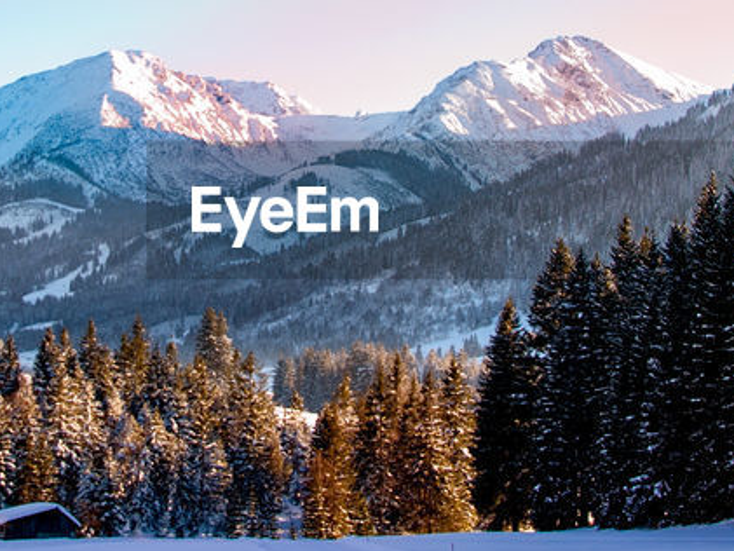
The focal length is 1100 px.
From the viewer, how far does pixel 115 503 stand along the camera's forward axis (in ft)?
258

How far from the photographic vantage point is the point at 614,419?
45.4 metres

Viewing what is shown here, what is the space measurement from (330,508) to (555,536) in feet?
78.9

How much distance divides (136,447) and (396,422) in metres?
25.9

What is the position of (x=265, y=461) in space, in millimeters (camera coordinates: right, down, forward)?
(-6608, 12709, 77936)

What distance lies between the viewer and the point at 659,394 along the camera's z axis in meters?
41.4

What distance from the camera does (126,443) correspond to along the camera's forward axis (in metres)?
81.4

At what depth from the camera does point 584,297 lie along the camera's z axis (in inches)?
1982

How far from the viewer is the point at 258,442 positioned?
78.5 meters

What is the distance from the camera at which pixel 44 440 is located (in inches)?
2887

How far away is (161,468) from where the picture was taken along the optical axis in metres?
82.8

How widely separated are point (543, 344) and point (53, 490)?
3560 centimetres

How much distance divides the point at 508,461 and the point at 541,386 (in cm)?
478

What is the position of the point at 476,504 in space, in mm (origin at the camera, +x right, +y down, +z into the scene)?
(5960, 11941, 58023)

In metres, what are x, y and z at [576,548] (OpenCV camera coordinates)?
(6.74, 8.62, 34.88)

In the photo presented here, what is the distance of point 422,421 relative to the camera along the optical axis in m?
60.3

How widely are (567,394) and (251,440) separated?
112ft

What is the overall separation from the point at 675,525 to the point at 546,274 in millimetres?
18187
